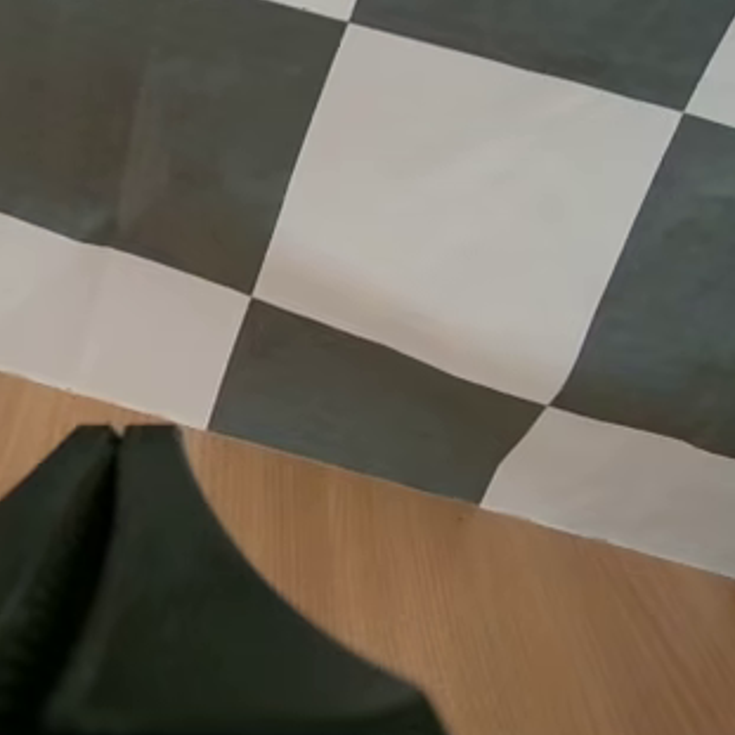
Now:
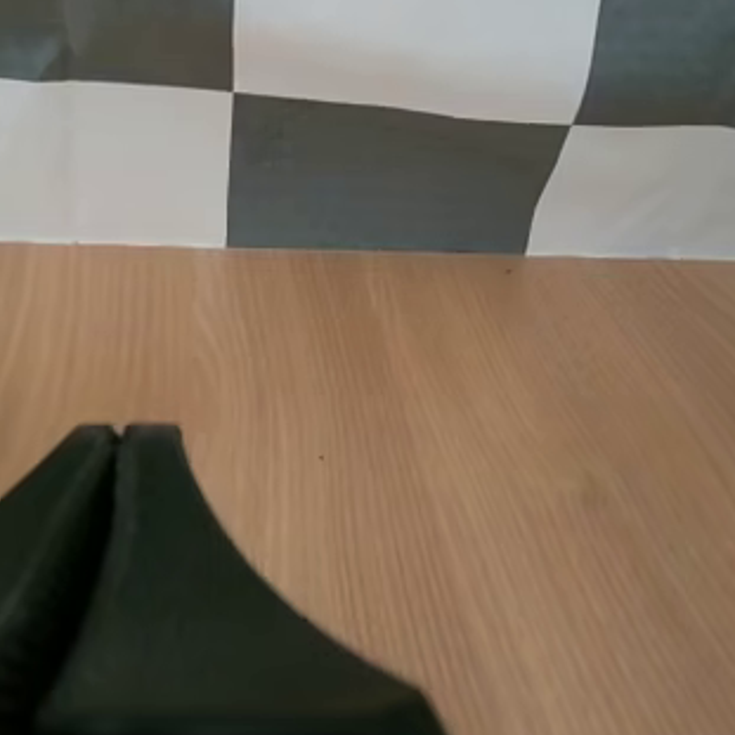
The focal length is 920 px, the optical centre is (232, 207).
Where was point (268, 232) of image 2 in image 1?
[249, 426]
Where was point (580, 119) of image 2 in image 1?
[556, 402]
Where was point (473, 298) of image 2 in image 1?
[421, 542]
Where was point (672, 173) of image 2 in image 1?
[628, 469]
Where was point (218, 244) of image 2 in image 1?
[200, 425]
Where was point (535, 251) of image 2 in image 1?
[488, 505]
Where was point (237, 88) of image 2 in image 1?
[255, 294]
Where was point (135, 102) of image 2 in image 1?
[161, 282]
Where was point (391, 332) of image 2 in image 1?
[339, 558]
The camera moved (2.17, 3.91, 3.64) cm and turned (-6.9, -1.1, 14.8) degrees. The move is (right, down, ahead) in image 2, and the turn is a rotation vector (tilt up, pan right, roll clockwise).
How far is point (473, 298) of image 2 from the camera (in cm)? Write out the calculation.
In image 1: (421, 542)
Lens distortion: small
With the camera's turn undone = (421, 542) rotated by (6.9, 1.1, -14.8) degrees = (496, 365)
Disparity in y = 365 - 298 = 67 px
Pixels from centre = 365 - 207 = 158 px
Depth = (focal length * move down - pixels from centre * move ahead) / disparity = (920 * 3.91 - 158 * 3.64) / 67 = (3597.2 - 575.12) / 67 = 3022.08 / 67 = 45.1 cm
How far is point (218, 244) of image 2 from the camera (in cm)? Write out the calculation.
In image 1: (200, 425)
Lens distortion: small
With the camera's turn undone = (200, 425) rotated by (6.9, 1.1, -14.8) degrees = (259, 311)
Disparity in y = 311 - 244 = 67 px
Pixels from centre = 311 - 207 = 104 px
Depth = (focal length * move down - pixels from centre * move ahead) / disparity = (920 * 3.91 - 104 * 3.64) / 67 = (3597.2 - 378.56) / 67 = 3218.64 / 67 = 48.0 cm
